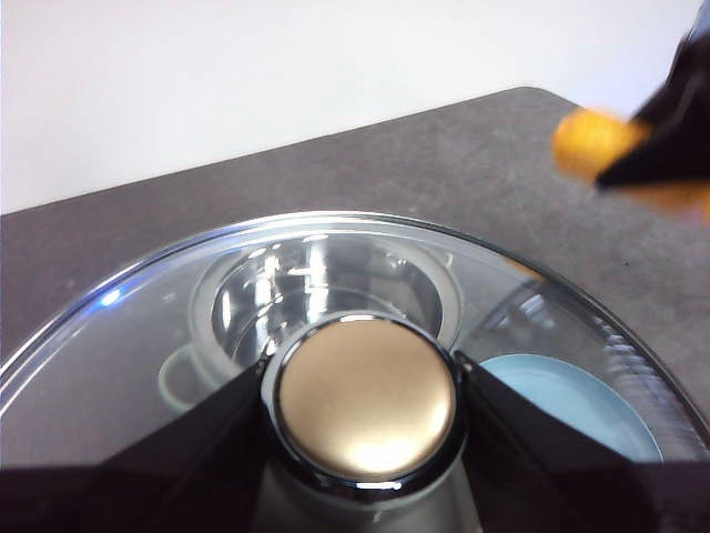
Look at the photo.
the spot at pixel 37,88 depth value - 26 inches
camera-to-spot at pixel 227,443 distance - 4 inches
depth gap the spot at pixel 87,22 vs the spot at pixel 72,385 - 20 inches
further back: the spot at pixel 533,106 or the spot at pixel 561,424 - the spot at pixel 533,106
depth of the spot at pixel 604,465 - 3 inches
